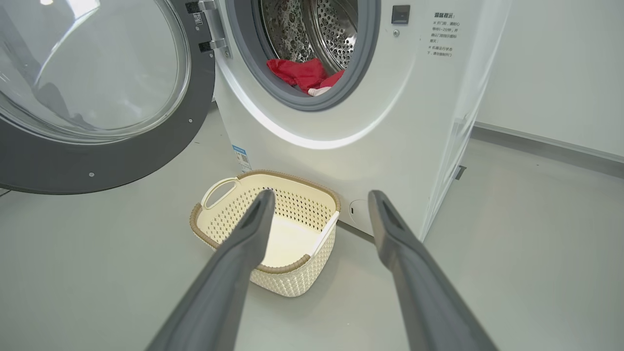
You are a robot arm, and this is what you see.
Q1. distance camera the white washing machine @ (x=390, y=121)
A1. Looks like 38.4 cm.

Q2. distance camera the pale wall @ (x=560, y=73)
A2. Looks like 64.7 cm.

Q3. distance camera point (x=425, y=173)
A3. Looks like 40.2 cm.

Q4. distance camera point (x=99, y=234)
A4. Looks like 70.3 cm.

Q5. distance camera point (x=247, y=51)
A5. Looks like 50.2 cm.

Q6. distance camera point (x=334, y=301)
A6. Looks like 50.3 cm.

